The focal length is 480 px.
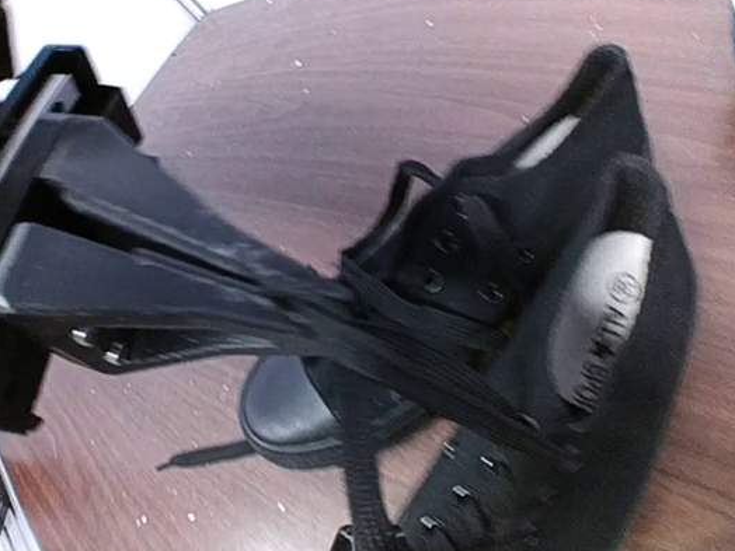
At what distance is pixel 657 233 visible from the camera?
5.49 inches

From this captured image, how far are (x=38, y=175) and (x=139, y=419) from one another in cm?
28.2

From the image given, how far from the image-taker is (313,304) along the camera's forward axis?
0.336 ft

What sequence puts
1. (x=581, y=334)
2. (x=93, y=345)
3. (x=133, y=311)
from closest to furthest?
(x=133, y=311) → (x=93, y=345) → (x=581, y=334)

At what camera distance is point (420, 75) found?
1.101 ft

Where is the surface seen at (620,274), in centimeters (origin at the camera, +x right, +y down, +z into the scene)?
(10.6, -0.1, 18.1)

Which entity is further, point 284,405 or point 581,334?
point 284,405

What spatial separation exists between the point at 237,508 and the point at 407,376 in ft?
0.641

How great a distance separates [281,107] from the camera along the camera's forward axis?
0.408m

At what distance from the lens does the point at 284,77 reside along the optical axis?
0.434m

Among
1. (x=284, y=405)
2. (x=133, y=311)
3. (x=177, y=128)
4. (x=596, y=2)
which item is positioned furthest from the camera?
(x=177, y=128)

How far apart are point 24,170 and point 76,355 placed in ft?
0.170

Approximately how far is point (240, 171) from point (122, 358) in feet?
0.976

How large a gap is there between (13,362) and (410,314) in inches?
5.58

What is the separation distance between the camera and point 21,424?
0.105m

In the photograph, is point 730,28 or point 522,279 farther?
point 730,28

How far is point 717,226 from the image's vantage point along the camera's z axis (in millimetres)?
187

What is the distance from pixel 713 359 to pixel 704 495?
0.190 feet

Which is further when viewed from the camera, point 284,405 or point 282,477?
point 282,477

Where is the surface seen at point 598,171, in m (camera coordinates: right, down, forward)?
(0.100, -0.046, 0.188)

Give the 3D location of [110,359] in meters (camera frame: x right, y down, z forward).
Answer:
(-0.071, 0.023, 0.117)

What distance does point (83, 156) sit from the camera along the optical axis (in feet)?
0.306

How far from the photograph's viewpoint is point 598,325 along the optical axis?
0.588ft
